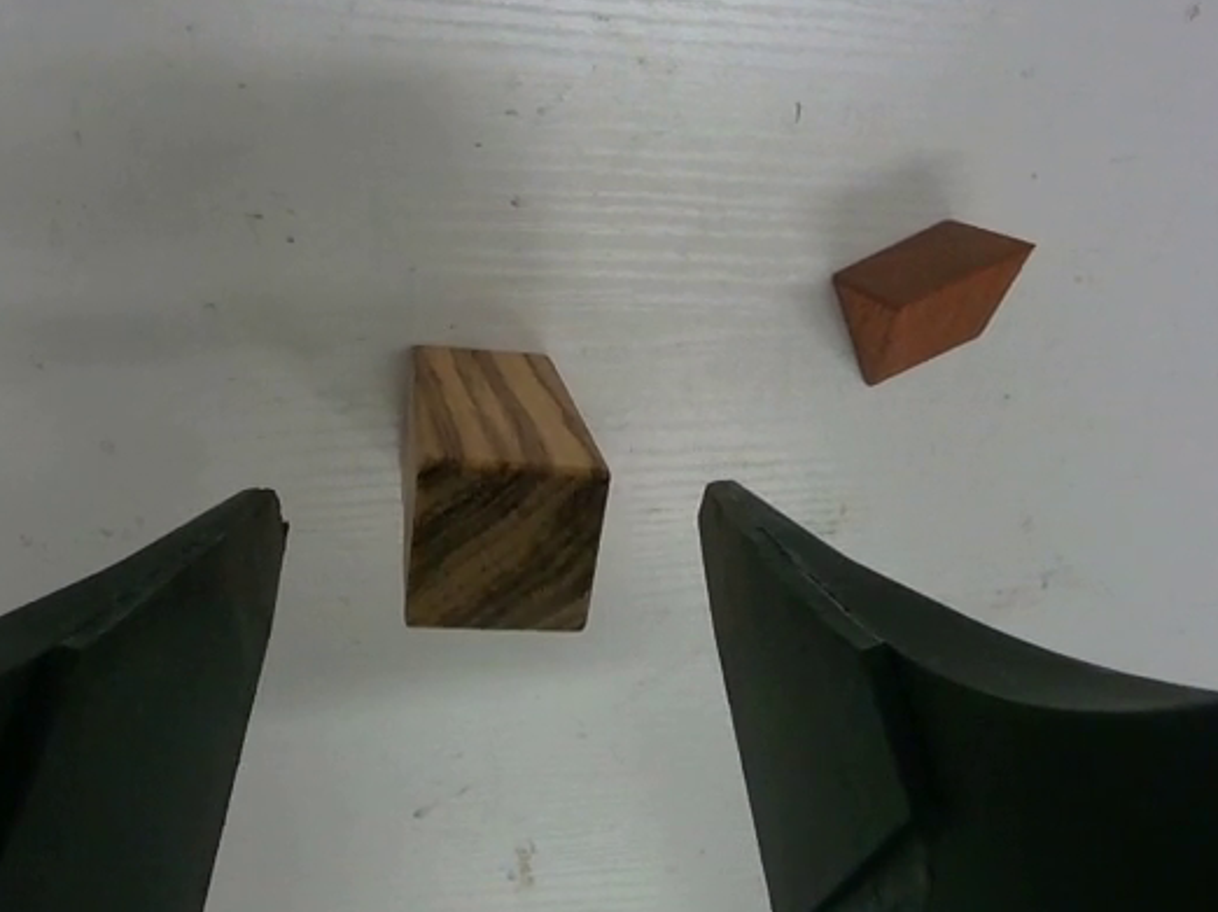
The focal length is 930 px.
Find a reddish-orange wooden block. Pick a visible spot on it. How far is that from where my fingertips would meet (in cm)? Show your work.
Where the fingertips would meet: at (490, 504), depth: about 14.9 cm
Reddish-orange wooden block: at (920, 297), depth: about 17.6 cm
Ahead = object depth - fingertip depth = 17.6 - 14.9 = 2.7 cm
Right of the fingertips: about 8.1 cm
Down from the fingertips: about -3.6 cm
Straight-line distance = sqrt(ahead^2 + right^2 + down^2) = sqrt(2.7^2 + 8.1^2 + (-3.6)^2) = 9.3 cm
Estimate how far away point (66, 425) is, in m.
0.186
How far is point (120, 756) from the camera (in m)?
0.090
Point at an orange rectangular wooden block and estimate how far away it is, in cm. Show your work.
Location: (505, 469)
Edges: (407, 488), (607, 488)
Size in the image = 607 - 407 = 200 px
Physical size: about 3.1 cm
Distance = focal length * physical size / size in the image = 930 * 3.1 / 200 = 14.4 cm
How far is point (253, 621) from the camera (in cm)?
13.4
